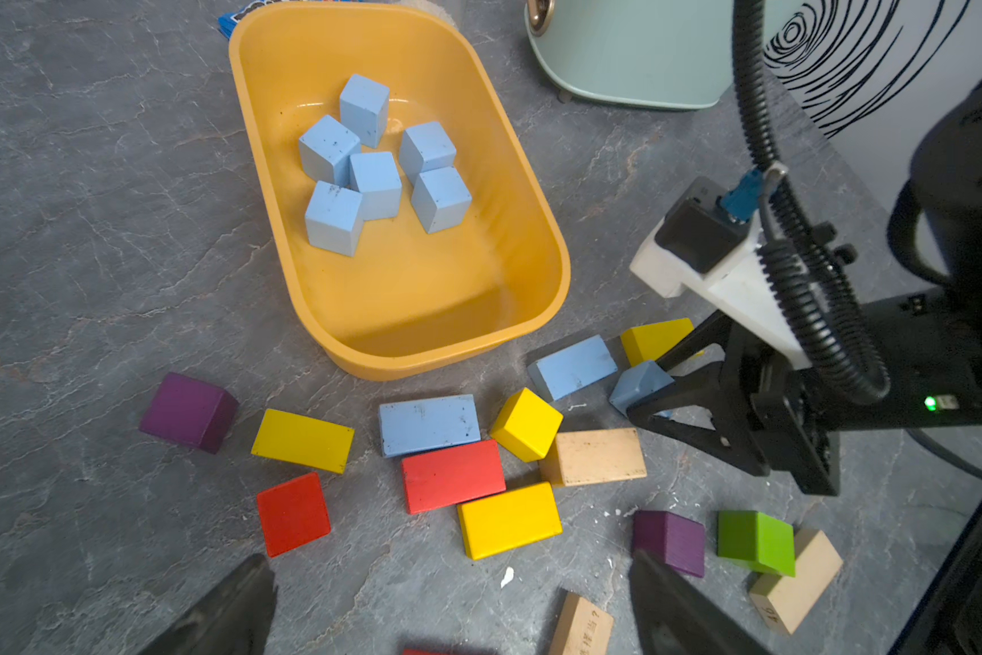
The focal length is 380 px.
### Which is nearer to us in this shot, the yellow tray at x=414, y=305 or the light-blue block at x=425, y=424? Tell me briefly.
Looks like the light-blue block.

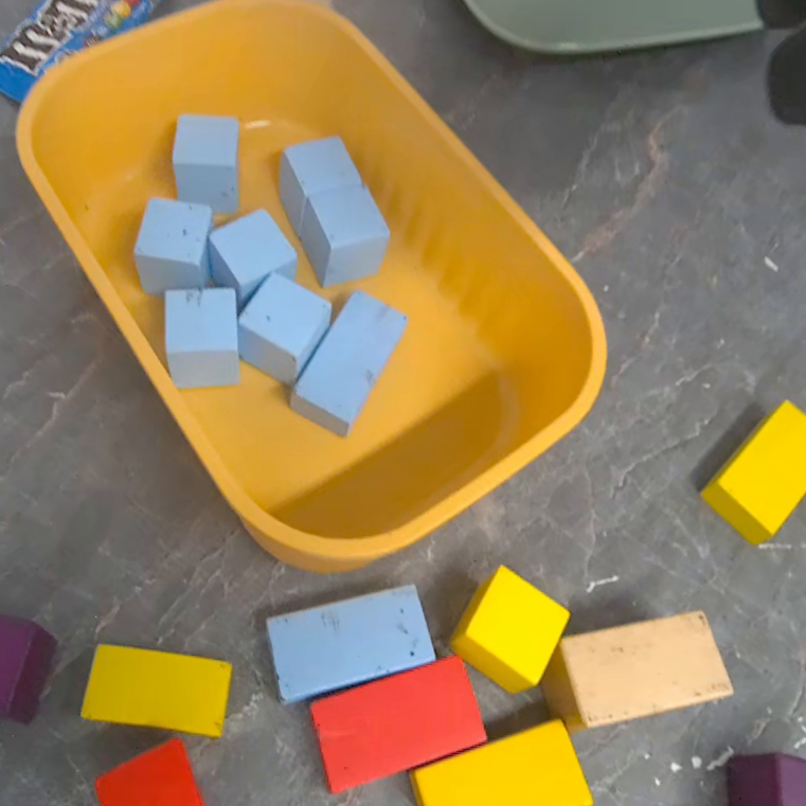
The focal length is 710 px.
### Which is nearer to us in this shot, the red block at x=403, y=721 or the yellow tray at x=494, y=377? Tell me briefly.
Looks like the red block.

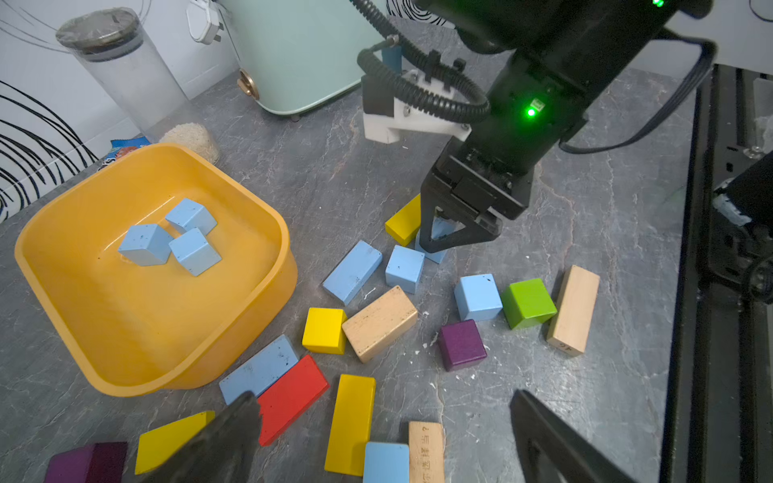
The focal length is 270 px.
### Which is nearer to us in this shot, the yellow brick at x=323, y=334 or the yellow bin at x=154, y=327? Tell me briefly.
Looks like the yellow brick.

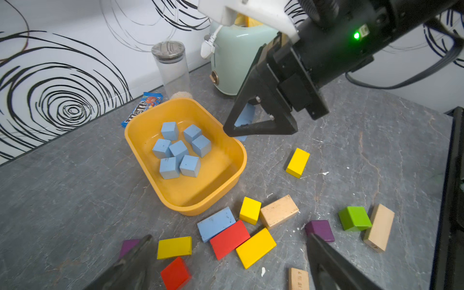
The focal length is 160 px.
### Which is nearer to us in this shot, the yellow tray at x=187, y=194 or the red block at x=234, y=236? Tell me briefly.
Looks like the red block.

